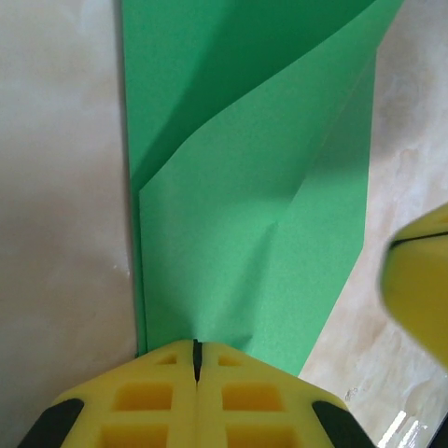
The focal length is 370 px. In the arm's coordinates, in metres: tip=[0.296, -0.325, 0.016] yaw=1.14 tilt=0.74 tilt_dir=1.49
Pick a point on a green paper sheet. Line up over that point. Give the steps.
Green paper sheet: pixel (249, 92)
Spot straight below the gripper: (190, 356)
Gap right in the image ≈ 0.016 m
Gap up in the image ≈ 0.066 m
Image right, in the arm's axes = (cos(yaw), sin(yaw)) = (cos(1.14), sin(1.14)) = (0.418, 0.909)
Image up, in the arm's axes = (-sin(yaw), cos(yaw)) = (-0.909, 0.418)
Move = gap right · image right + gap up · image up = 0.016 · (0.418, 0.909) + 0.066 · (-0.909, 0.418) = (-0.053, 0.042) m
Target = tip + move = (0.296, -0.325) + (-0.053, 0.042) = (0.243, -0.283) m
Distance to move = √((-0.053)² + 0.042²) = 0.068 m
Lined up already (within 0.02 m)? 0.068 ≥ 0.02, so no
